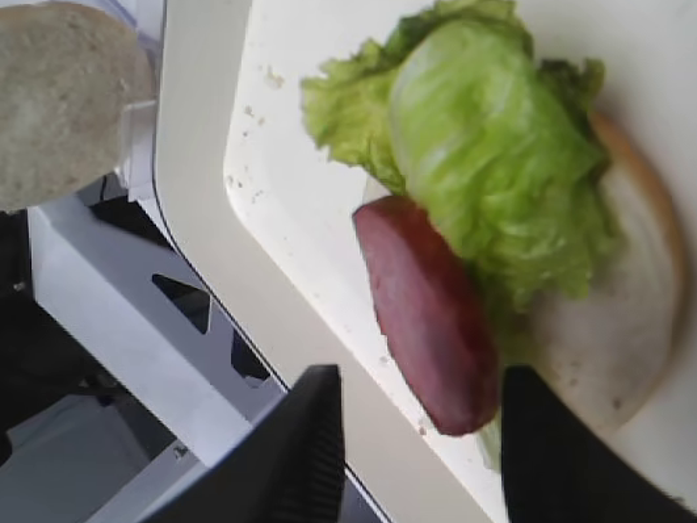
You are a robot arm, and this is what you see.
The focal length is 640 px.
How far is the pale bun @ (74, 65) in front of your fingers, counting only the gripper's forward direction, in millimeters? 140 millimeters.
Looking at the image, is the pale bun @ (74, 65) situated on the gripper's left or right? Left.
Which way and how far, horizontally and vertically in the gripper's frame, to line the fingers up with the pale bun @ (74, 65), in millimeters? Left: 124 millimeters, up: 47 millimeters.
